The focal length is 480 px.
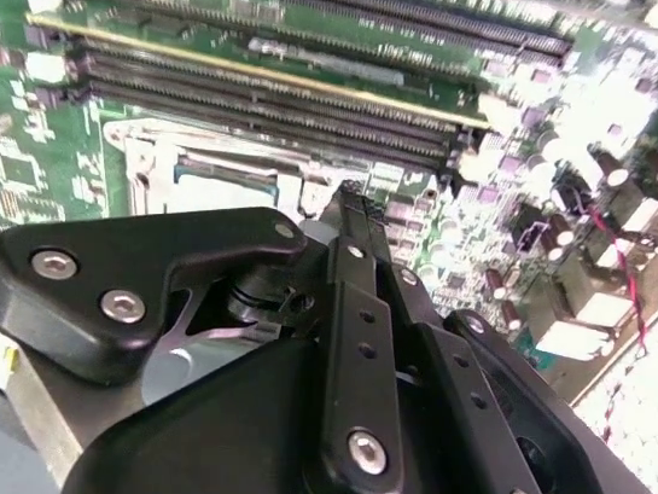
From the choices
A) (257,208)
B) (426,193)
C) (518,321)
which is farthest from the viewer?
(518,321)

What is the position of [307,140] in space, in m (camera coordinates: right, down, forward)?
(-0.008, -0.039, 0.178)

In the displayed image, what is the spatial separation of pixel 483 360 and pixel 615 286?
0.339 feet

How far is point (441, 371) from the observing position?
8.7 cm

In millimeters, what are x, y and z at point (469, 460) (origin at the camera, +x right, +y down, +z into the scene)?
(20, 31, 70)

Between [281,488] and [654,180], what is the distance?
17.1 centimetres

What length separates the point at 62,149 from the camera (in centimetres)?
19.2

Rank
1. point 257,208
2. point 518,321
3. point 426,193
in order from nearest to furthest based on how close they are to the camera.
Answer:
point 257,208, point 426,193, point 518,321

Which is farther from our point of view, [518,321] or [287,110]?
[518,321]

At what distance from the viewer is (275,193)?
190 millimetres

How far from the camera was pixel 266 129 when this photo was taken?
177 mm

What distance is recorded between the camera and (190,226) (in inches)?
3.76

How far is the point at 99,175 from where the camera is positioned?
199 millimetres

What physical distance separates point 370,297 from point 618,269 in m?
0.13

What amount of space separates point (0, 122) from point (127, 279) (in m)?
0.16

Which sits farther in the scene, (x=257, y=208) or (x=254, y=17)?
(x=254, y=17)

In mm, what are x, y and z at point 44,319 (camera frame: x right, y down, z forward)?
(-39, 10, 65)

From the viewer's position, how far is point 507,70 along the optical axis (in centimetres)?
15.8

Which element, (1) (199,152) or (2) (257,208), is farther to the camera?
(1) (199,152)

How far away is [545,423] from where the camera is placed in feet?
0.31

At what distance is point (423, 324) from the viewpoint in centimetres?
10.1

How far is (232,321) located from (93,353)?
0.04 m
